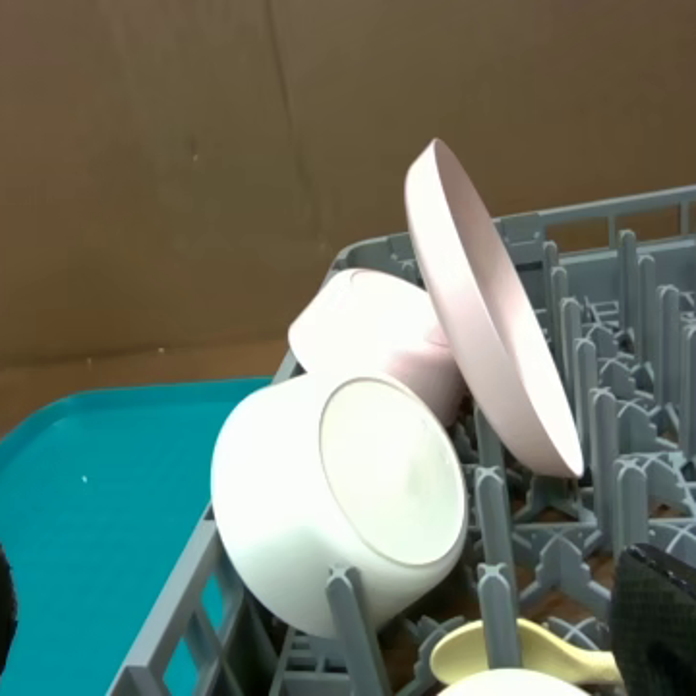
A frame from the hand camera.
(1) Is the white bowl seen at (339, 484) less than 10 inches from the gripper's fingertips?
A) Yes B) No
Solution: A
(2) What translation, sideways and vertical only, points the jaws at the yellow spoon seen at (579, 666)?
A) left by 4 inches, then up by 5 inches B) left by 4 inches, then down by 5 inches C) right by 4 inches, then down by 5 inches D) right by 4 inches, then up by 5 inches
Solution: C
(3) In this picture, how far from the camera is the yellow spoon seen at (579, 666)?
A) 24 inches B) 6 inches C) 15 inches D) 9 inches
Solution: D
(4) Does the grey plastic rack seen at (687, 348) lie left or right of the jaws?
A) right B) left
Solution: A
(5) Is the grey plastic rack still farther away than 10 inches along the line the tool tip is pointing?
A) No B) Yes
Solution: A
